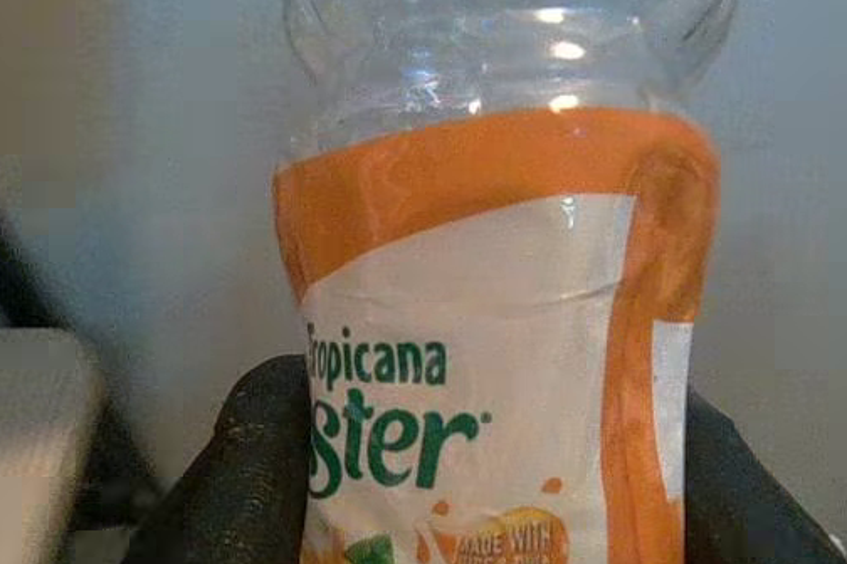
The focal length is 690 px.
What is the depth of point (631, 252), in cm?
6.3
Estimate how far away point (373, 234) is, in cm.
6.7
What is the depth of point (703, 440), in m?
0.072
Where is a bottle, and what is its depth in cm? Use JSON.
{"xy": [496, 192], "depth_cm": 6.2}
